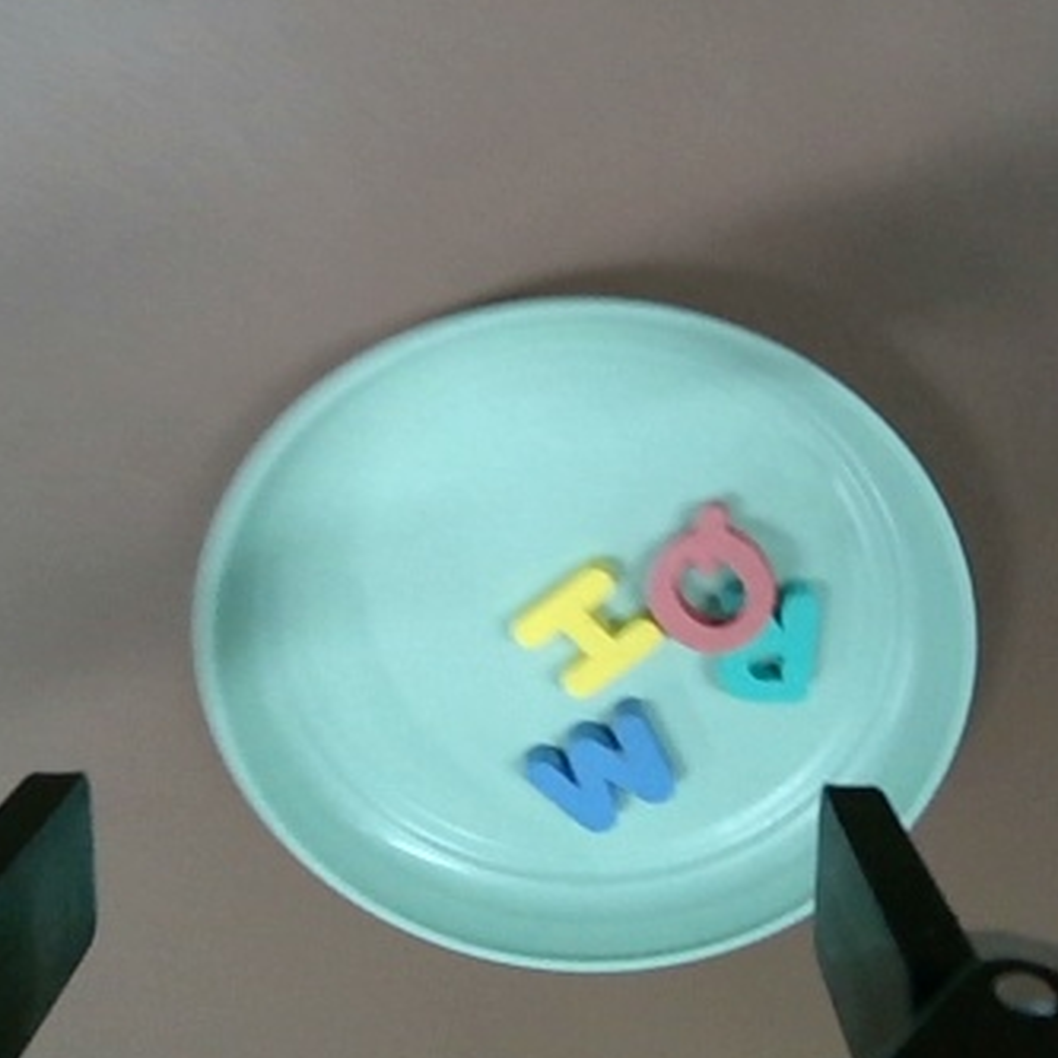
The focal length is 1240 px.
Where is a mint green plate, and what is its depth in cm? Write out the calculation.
Location: (370, 557)
Edges: (192, 635), (976, 635)
Span in the image = 976 − 192 = 784 px
True span ≈ 19.9 cm
Depth = focal length × true span / span in the image = 1240 × 19.9 / 784 = 31.5 cm
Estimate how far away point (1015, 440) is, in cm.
31.9
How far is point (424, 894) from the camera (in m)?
0.356
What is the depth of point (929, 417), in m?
0.318
